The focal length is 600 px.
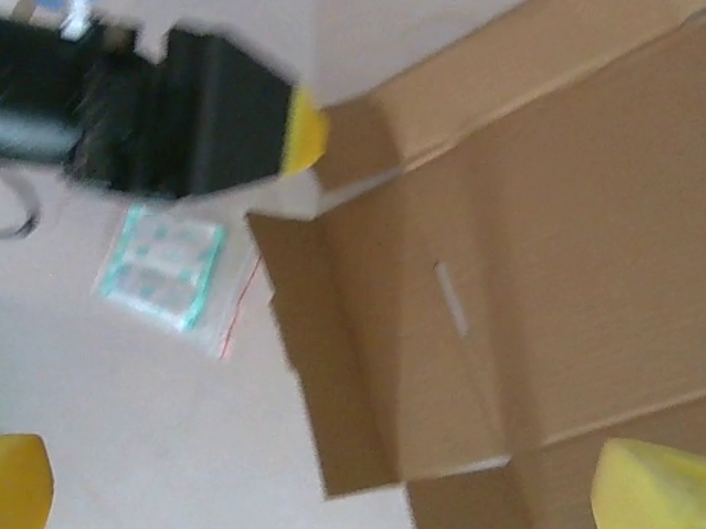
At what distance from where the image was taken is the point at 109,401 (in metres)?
0.38

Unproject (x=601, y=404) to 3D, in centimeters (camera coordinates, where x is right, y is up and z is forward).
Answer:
(10.3, -5.8, 25.6)

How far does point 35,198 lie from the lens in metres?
0.47

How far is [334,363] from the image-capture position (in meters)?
0.29

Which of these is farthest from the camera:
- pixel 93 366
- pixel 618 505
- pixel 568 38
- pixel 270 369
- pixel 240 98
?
pixel 93 366

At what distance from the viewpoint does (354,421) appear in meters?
0.28

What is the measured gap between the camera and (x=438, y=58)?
33.2 cm

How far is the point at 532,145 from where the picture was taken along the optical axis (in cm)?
29.7

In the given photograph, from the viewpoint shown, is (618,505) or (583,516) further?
(583,516)

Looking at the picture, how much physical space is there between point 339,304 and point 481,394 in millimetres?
85

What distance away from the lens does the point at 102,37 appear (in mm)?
200

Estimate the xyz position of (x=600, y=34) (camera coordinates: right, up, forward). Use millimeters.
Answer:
(120, 112, 295)

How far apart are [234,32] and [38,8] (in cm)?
25.9

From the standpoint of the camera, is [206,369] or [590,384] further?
[206,369]

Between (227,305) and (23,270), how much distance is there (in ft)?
0.69

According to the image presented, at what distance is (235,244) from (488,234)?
15.3 cm

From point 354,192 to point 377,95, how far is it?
0.06m

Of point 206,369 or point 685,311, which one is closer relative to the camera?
point 685,311

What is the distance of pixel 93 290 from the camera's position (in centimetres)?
41.0

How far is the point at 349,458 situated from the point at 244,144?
0.484 feet

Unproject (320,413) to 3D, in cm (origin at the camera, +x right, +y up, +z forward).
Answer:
(-1.5, -6.7, 26.9)

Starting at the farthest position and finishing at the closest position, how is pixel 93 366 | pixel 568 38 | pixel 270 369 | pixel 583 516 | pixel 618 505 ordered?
1. pixel 93 366
2. pixel 270 369
3. pixel 568 38
4. pixel 583 516
5. pixel 618 505

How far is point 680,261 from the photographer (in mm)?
257
